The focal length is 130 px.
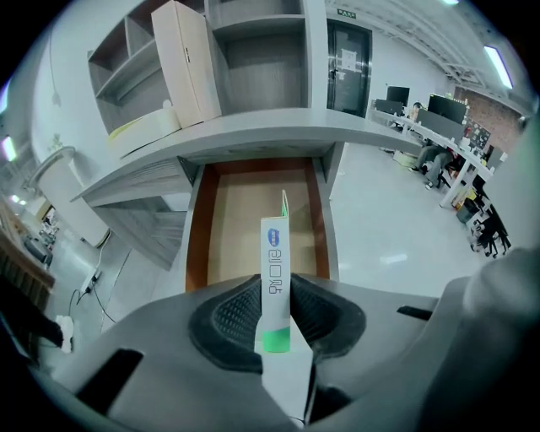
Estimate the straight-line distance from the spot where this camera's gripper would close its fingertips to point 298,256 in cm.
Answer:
7.3

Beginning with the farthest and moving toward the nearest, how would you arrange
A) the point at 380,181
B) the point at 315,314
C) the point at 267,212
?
1. the point at 380,181
2. the point at 267,212
3. the point at 315,314

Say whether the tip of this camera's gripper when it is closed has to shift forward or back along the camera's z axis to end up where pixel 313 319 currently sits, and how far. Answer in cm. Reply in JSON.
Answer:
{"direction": "back", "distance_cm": 3.9}

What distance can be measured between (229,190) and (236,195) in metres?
0.018

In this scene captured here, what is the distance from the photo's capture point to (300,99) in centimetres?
34.3

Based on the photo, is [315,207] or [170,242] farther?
[170,242]

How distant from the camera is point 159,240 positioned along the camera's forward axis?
2.018 feet

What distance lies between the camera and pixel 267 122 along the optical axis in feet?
0.340

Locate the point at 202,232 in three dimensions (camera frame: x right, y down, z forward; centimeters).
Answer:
(-10.3, 2.7, 17.9)

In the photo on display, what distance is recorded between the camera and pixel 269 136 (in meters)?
0.092

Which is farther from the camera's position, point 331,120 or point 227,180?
point 227,180

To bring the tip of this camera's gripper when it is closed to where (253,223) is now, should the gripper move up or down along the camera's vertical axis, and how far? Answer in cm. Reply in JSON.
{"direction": "up", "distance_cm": 4.0}

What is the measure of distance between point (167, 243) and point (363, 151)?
9.398ft

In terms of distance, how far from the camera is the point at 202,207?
183mm

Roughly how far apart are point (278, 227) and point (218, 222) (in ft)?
0.448

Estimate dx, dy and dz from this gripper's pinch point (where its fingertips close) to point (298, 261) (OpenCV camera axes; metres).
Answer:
(0.031, 0.013, 0.063)

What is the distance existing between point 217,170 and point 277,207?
0.135m

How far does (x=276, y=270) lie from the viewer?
10.1 centimetres

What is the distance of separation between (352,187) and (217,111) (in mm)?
1263

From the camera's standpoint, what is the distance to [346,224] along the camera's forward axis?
0.863 metres

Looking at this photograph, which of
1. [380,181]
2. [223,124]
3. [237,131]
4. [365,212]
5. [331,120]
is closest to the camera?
[237,131]

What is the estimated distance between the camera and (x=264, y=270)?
0.101 meters

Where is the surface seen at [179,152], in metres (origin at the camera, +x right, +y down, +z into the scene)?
(-0.089, -0.060, 0.100)

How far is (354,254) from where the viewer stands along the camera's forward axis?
0.706m

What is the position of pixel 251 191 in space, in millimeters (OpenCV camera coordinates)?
(-35, -40, 221)

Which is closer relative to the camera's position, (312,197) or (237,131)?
(237,131)

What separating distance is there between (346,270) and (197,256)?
30.48 inches
